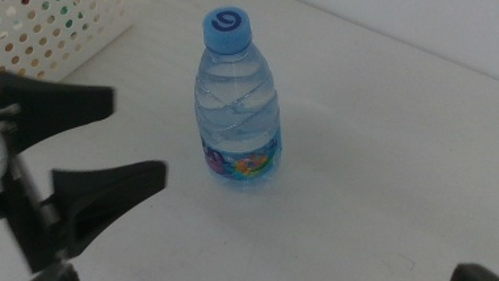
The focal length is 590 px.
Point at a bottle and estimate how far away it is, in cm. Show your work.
Pixel: (238, 105)
Endpoints: (194, 99), (275, 87)
Span in the image = √((275 - 194)² + (99 - 87)²) = 82 px
Actual span ≈ 5.9 cm
Depth = focal length × actual span / span in the image = 590 × 5.9 / 82 = 42.5 cm
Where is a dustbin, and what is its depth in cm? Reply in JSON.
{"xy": [9, 7], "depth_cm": 49.6}
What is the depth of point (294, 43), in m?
0.604
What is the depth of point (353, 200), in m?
0.493
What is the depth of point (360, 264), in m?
0.459
